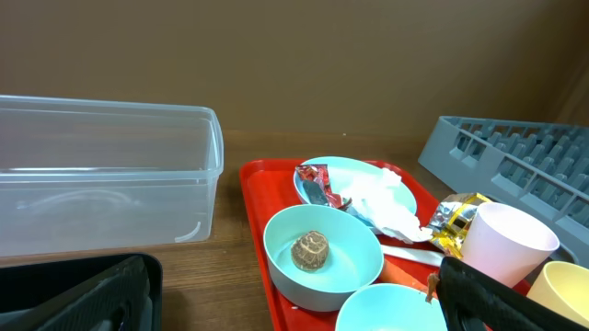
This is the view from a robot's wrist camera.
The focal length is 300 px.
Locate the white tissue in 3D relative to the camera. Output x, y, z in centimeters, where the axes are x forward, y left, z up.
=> [35.7, -9.6, -4.8]
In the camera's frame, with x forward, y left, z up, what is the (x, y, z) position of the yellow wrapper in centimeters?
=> [36.8, -19.9, -5.8]
